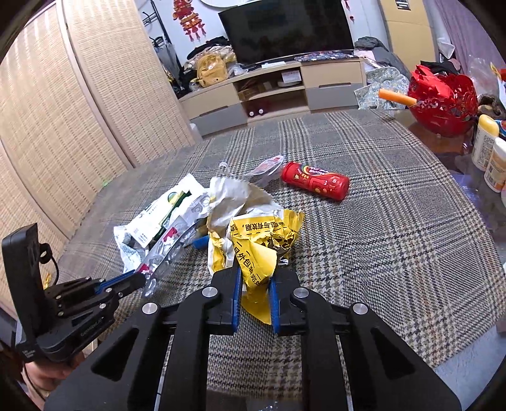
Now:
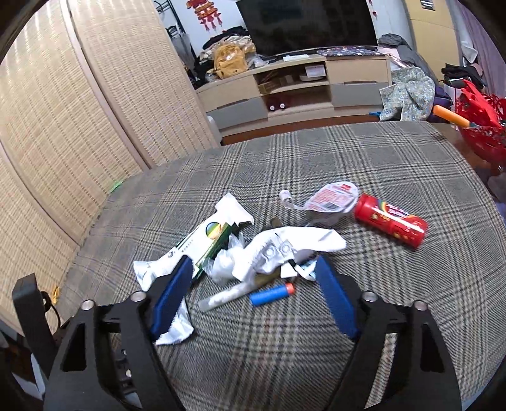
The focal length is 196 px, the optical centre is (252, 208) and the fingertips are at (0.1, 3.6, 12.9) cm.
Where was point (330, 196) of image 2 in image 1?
[263, 167]
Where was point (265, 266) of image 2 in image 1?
[201, 212]
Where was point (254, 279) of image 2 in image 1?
[196, 226]
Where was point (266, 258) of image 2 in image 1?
[202, 205]
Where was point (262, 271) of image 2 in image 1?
[200, 217]
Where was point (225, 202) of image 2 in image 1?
[185, 180]
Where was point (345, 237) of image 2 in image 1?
[275, 197]
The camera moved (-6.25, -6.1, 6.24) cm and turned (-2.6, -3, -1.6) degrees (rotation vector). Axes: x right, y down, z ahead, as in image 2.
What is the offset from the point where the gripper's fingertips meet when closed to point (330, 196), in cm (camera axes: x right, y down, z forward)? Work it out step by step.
In image 1: (263, 167)
Lens distortion: too large to triangulate
Depth by eye ~ 22.8 cm
Right of the camera ~ 9.6 cm
Down from the camera ~ -1.5 cm
Offset = (right, down, depth) - fingertips = (9.6, -1.5, 22.8) - (0.1, 3.6, 12.9) = (9.5, -5.1, 9.9) cm
Is that point where the fingertips would close? no
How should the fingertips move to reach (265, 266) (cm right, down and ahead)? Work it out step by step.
In image 1: (201, 212)
Lens distortion: small
With the camera's turn undone = (201, 212) rotated by (2.6, 3, 1.6) degrees = (212, 202)
Disparity in y = 202 - 266 = -64 px
Pixels from centre = 202 - 208 = -6 px
Depth = (focal length * move down - pixels from centre * move ahead) / disparity = (196 * (-6.1) - (-6) * 6.24) / (-64) = (-1195.6 - (-37.44)) / (-64) = -1158.16 / (-64) = 18.1 cm
Right of the camera ~ 1.2 cm
Down from the camera ~ 5.6 cm
Offset = (right, down, depth) - fingertips = (1.2, 5.6, 18.1) - (0.1, 3.6, 12.9) = (1.1, 2.0, 5.2) cm
Is that point where the fingertips would close? no
